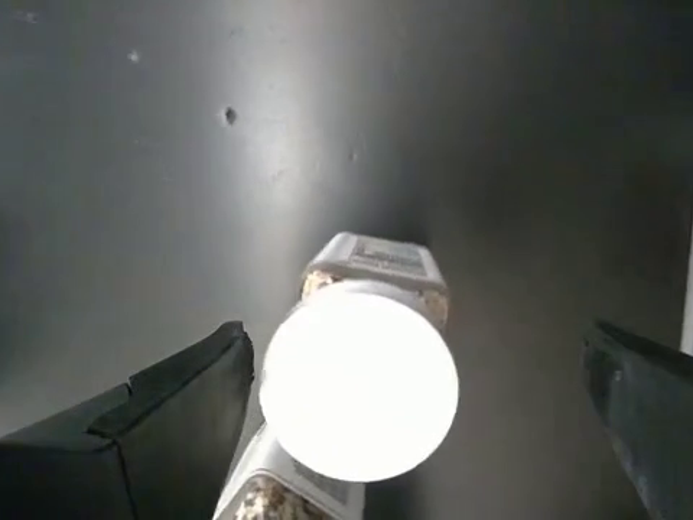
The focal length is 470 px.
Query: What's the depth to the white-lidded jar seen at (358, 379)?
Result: That's 13.3cm.
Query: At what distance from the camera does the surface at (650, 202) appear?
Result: I'd estimate 22.2cm.
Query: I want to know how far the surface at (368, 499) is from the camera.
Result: Estimated at 26.7cm.
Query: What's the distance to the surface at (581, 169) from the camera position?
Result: About 22.2cm from the camera.
